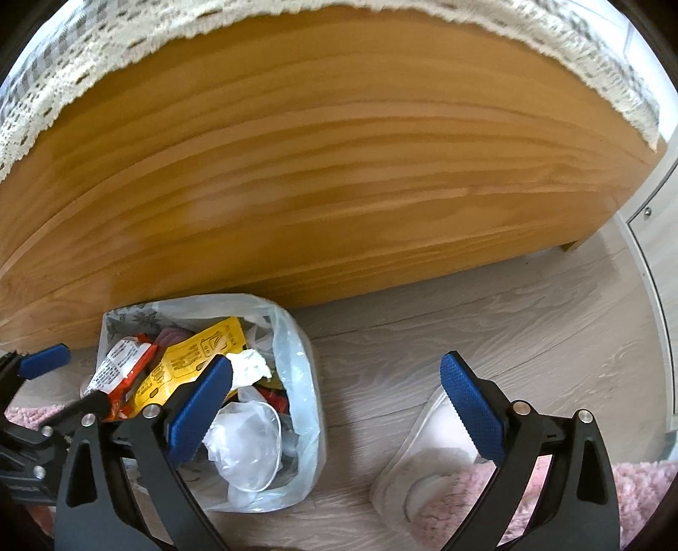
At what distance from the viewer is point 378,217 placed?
0.203 metres

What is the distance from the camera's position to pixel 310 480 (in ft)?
0.568

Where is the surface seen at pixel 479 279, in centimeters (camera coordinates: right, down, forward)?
(26.7, -0.1, 44.2)

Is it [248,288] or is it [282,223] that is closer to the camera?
[282,223]

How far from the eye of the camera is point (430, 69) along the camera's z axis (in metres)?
0.087

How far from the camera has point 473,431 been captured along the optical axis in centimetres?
7.7

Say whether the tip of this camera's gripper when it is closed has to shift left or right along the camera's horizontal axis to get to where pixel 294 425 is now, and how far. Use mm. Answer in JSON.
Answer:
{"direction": "left", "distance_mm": 37}

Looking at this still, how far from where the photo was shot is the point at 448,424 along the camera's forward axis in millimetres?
307

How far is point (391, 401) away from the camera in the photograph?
1.176 ft

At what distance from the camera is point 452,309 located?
1.375ft

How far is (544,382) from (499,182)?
42.1 cm

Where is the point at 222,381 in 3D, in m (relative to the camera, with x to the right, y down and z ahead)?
(-0.052, 0.046, 0.105)

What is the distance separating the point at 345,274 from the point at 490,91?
22.9 centimetres

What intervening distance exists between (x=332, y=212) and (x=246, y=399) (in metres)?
0.170

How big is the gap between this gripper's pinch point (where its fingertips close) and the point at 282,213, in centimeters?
10.1

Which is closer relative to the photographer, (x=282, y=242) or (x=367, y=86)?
(x=367, y=86)

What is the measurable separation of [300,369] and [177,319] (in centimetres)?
14.7

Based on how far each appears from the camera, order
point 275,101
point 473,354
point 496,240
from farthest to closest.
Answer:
1. point 473,354
2. point 496,240
3. point 275,101

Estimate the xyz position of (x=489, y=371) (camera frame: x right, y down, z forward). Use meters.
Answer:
(0.260, 0.157, 0.374)

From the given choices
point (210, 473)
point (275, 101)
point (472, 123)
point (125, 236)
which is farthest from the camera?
point (210, 473)

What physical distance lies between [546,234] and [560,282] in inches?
9.25

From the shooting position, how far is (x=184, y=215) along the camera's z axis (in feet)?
0.480

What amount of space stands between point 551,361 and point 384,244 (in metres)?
0.446

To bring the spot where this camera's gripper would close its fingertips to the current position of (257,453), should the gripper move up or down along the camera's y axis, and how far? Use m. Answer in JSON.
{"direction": "down", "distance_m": 0.103}

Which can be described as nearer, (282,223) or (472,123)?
(472,123)

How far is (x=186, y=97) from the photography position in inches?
3.05

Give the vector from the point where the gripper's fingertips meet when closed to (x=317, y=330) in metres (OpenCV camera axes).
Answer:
(-0.032, 0.042, 0.275)
